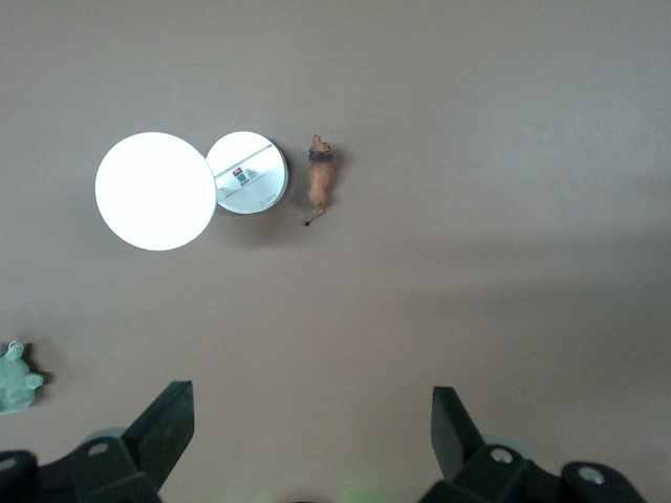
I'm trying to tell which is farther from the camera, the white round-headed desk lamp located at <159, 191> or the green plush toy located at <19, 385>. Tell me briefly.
the green plush toy
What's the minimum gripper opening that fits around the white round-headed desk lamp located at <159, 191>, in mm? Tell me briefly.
It's about 94 mm across.
